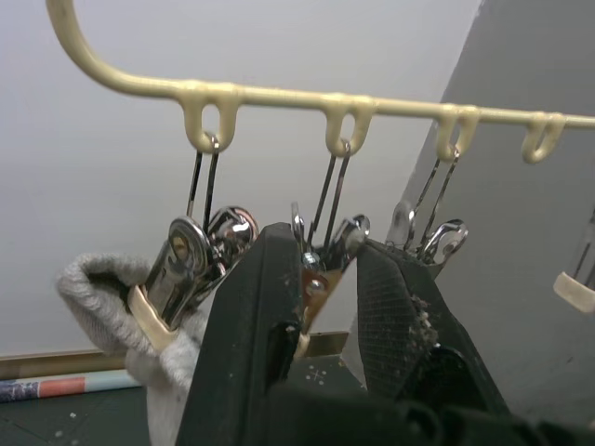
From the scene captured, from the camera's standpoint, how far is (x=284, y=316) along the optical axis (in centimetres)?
6.4

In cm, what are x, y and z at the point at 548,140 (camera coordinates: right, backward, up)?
(12.5, -17.7, 3.9)

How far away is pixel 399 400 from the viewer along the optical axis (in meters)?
0.06

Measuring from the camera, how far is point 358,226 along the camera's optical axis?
112 millimetres

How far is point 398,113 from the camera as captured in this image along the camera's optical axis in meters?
0.14

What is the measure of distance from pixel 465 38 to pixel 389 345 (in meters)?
0.95

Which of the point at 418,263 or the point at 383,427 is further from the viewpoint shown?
the point at 418,263

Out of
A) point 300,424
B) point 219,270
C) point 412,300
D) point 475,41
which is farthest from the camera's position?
point 475,41

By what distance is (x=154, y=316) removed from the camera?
13.7 cm

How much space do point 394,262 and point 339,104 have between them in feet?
0.21

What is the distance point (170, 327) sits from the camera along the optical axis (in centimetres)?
13.5

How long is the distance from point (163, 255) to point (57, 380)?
2.976 ft

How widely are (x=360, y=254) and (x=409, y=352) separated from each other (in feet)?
0.14

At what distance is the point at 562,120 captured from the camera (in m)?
0.17

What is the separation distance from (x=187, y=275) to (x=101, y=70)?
0.07 meters

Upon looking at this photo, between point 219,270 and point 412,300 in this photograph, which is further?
point 219,270

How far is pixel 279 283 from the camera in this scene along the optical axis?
0.07 meters

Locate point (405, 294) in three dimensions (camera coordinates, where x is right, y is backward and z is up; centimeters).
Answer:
(2.2, -7.2, -1.5)

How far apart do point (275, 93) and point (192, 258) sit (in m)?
0.06

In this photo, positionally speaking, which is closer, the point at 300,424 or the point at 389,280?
the point at 300,424

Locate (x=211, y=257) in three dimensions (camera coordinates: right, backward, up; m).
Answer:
(-0.029, -0.122, -0.013)

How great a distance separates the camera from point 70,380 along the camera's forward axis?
820mm

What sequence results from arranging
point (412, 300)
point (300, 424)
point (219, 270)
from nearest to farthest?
point (300, 424) → point (412, 300) → point (219, 270)
